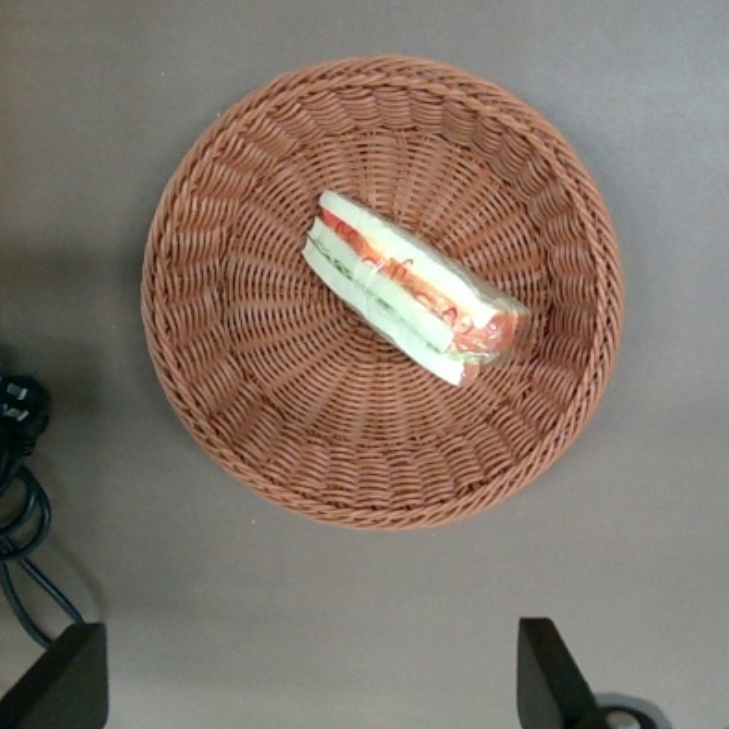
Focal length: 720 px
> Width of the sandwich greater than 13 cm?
no
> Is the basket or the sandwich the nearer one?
the sandwich
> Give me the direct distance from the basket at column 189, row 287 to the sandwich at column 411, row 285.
15.8 cm
